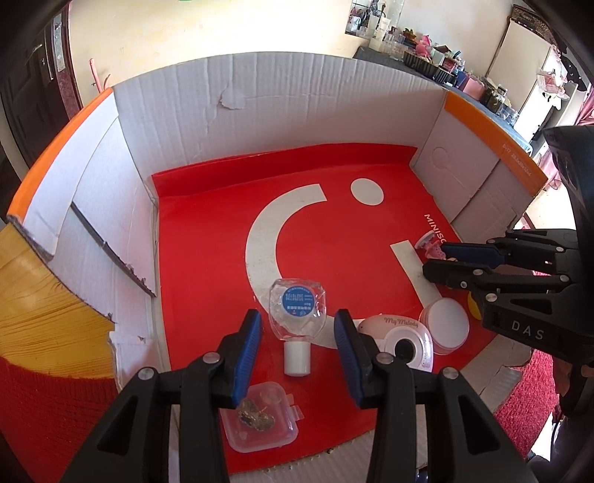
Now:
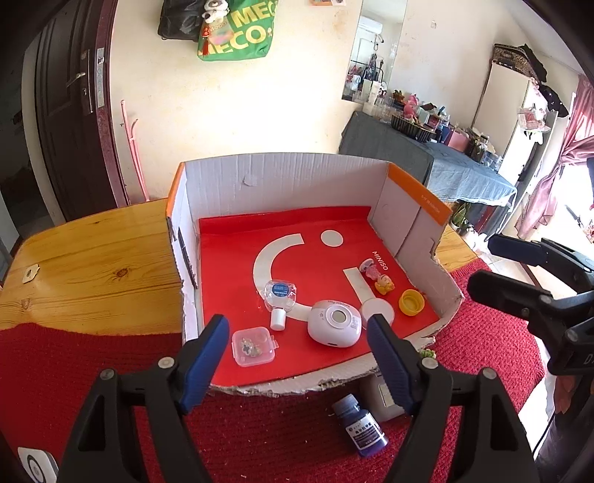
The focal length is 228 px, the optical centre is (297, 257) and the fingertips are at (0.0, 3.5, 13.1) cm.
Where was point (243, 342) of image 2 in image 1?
[240, 408]
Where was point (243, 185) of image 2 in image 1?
[220, 110]
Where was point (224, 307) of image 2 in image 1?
[201, 330]
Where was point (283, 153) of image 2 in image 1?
[291, 54]
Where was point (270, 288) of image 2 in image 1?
[280, 297]
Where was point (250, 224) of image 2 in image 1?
[237, 174]
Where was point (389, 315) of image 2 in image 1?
[463, 327]
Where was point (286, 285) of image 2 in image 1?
[308, 290]
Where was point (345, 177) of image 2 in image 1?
[387, 100]
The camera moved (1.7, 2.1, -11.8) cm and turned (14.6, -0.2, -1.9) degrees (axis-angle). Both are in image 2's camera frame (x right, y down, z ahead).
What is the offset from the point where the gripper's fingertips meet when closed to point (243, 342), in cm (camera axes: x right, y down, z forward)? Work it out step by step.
Same point in image 1: (240, 408)
Lens distortion: too large to triangulate
Estimated depth ≈ 18.7 cm
Right of the camera ≈ -4.8 cm
Down from the camera ≈ 7.4 cm
Offset = (right, down, depth) − fingertips = (-4.8, 7.4, 18.7) − (0.0, 3.5, 13.1) = (-4.8, 3.9, 5.6) cm
Between the fingers? no
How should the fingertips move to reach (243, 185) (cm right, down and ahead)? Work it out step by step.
Same point in image 1: (220, 110)
Lens distortion: too large to triangulate
Estimated depth ≈ 26.8 cm
Right of the camera ≈ -6.7 cm
Down from the camera ≈ -8.9 cm
Offset = (right, down, depth) − fingertips = (-6.7, -8.9, 26.8) − (0.0, 3.5, 13.1) = (-6.7, -12.4, 13.7) cm
Between the fingers? no
